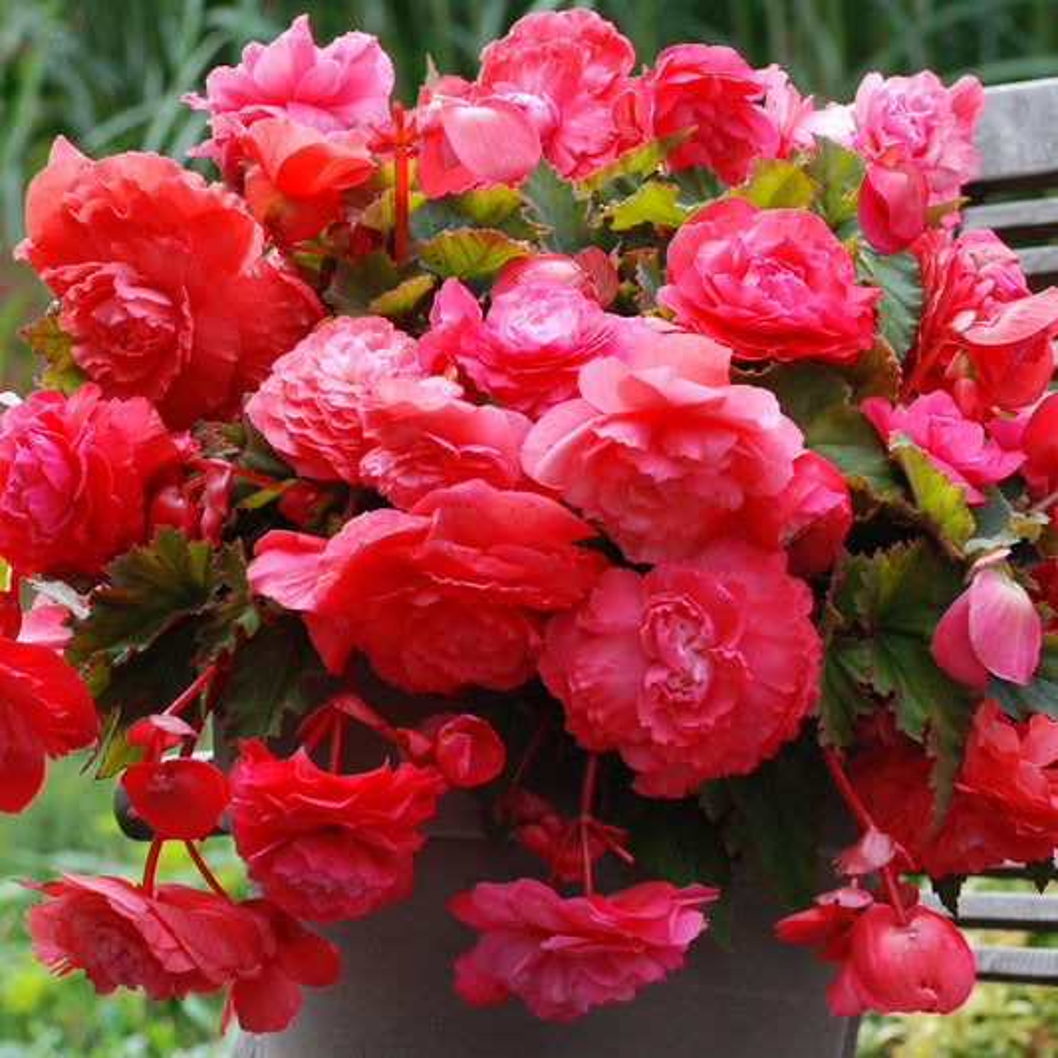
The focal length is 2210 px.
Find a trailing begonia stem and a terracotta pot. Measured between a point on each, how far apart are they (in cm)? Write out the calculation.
Trailing begonia stem: pixel (864, 826), depth ≈ 67.5 cm
Terracotta pot: pixel (658, 1021), depth ≈ 70.9 cm
Offset across the image ≈ 9.1 cm
Depth offset = 70.9 - 67.5 = 3.4 cm
Distance = √(offset across the image² + depth offset²) = √(9.1² + 3.4²) = 9.7 cm
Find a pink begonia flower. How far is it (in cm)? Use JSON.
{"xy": [435, 584], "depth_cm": 63.2}
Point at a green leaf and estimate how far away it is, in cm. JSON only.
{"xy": [908, 652], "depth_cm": 67.9}
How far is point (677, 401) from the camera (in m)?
0.610
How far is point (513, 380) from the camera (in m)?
0.672
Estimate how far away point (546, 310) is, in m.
0.677
